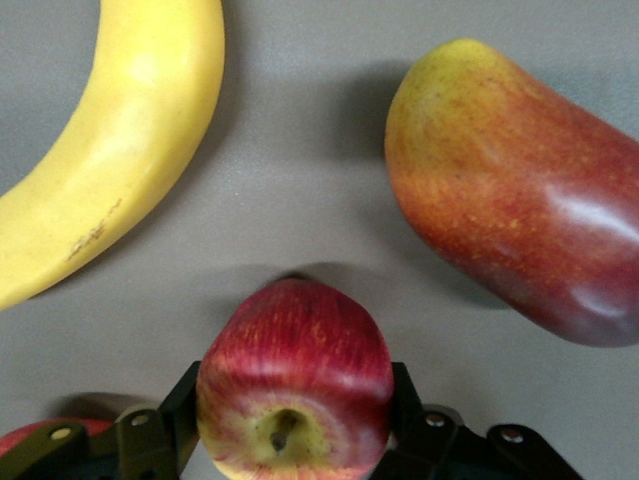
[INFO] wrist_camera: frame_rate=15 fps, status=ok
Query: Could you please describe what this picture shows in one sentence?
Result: A banana, a red and yellow mango-like fruit and a red apple lie on a grey surface, with the apple between the black fingers of a gripper and part of another red object at the lower left.
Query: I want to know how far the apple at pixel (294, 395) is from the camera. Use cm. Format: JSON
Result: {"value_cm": 11.6}
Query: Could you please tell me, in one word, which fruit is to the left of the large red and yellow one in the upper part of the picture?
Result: Banana
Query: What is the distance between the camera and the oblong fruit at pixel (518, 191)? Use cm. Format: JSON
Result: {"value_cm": 10.8}
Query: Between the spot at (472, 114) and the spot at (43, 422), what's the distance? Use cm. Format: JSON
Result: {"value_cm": 22.2}
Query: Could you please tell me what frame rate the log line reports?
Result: The log line reports a frame rate of 15 fps.
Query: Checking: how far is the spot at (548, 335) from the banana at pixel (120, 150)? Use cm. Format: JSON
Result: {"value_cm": 19.5}
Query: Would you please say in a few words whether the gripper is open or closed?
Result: Partly open, around an apple
